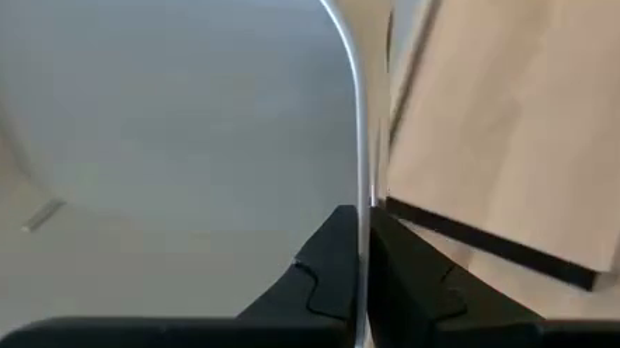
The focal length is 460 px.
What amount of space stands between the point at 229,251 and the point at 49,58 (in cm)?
10.1

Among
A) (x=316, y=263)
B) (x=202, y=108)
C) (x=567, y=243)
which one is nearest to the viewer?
(x=316, y=263)

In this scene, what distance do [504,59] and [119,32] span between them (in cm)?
33.2

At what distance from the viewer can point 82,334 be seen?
3.6cm

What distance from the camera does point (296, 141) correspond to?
165mm

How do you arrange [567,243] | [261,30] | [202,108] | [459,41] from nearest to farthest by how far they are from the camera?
1. [261,30]
2. [202,108]
3. [567,243]
4. [459,41]

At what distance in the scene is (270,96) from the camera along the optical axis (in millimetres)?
161

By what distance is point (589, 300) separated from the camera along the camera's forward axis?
13.93 inches

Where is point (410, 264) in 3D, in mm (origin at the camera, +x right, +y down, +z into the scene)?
(17, 15, 75)

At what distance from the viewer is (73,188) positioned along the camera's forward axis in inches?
7.84

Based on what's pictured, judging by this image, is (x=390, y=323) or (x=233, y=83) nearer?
(x=390, y=323)

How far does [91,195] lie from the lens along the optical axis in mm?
197

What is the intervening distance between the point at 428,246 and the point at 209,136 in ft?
0.37

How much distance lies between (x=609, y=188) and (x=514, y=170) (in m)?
0.07

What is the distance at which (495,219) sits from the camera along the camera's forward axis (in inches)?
14.72

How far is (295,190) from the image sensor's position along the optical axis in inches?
6.81

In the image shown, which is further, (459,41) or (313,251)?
(459,41)

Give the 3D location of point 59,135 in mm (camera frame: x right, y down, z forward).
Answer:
(-103, -16, 190)

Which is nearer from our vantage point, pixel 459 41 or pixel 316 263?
pixel 316 263

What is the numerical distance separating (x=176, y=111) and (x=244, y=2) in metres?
0.05

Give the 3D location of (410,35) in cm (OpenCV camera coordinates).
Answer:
(10.3, -14.1, 45.4)

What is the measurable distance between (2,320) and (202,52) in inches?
4.66

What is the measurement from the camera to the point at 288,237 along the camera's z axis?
18.1 centimetres
